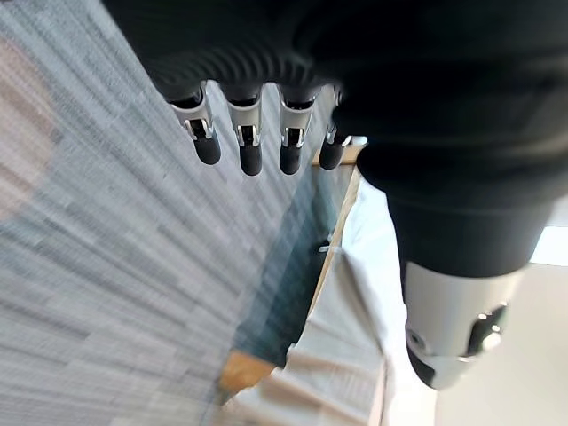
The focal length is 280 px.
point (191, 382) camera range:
948 mm
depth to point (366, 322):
1019 mm
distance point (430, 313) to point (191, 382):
1043 mm
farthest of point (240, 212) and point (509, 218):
Point (240, 212)
